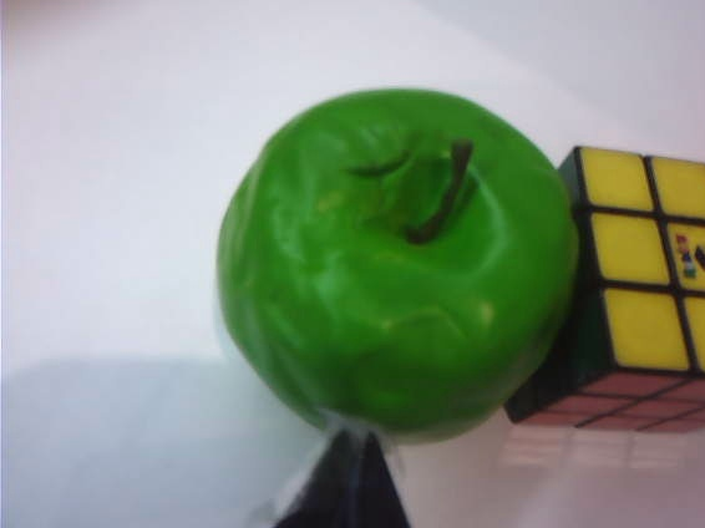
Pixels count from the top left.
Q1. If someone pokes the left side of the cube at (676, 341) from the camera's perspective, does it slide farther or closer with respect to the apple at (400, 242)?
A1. Farther

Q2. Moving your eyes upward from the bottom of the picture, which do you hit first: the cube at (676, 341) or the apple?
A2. The cube

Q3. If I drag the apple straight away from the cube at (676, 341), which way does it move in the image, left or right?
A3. Left

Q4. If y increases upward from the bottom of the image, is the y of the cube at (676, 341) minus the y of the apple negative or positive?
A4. Negative

